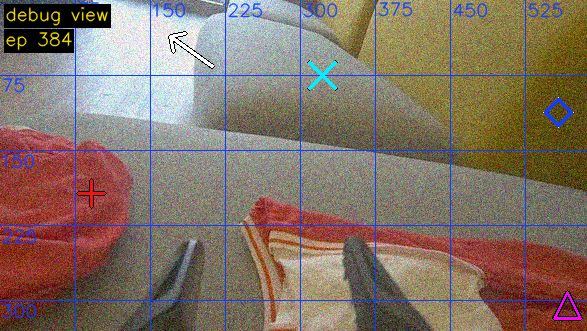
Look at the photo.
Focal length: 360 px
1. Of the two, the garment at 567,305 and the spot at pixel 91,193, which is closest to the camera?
spot at pixel 91,193
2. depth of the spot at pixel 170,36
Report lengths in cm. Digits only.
252.1
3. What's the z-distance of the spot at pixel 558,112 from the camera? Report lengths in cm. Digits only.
74.7
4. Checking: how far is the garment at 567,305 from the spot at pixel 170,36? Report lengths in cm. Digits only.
266.7
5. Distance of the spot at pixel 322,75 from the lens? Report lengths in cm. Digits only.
93.8
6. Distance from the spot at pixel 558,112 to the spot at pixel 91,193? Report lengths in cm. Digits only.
85.0
